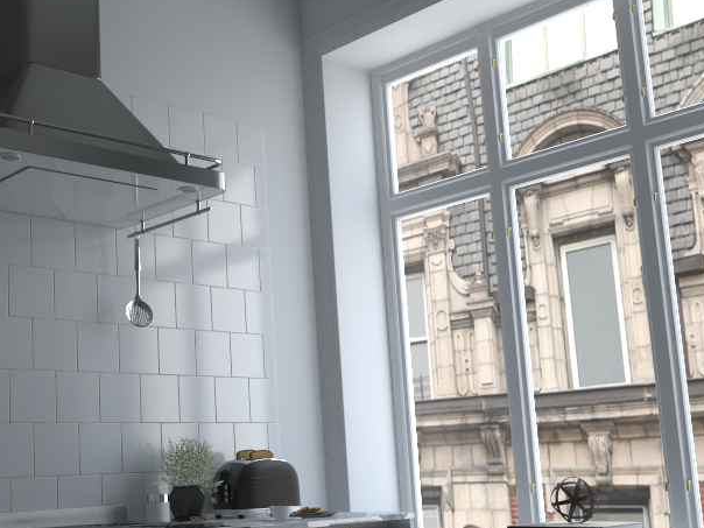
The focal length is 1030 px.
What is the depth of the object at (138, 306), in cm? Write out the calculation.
Opposite edges: (134, 236), (150, 323)
Physical span ~ 29.8 cm
Span in pixels = sqrt((150 - 134)**2 + (323 - 236)**2) = 88 px
Depth = focal length * physical span / span in pixels = 1030 * 29.8 / 88 = 348.8 cm
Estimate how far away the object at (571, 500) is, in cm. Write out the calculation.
Opposite edges: (550, 499), (597, 499)
Physical span ~ 15.2 cm
Span in pixels = 597 - 550 = 47 px
Depth = focal length * physical span / span in pixels = 1030 * 15.2 / 47 = 333.1 cm
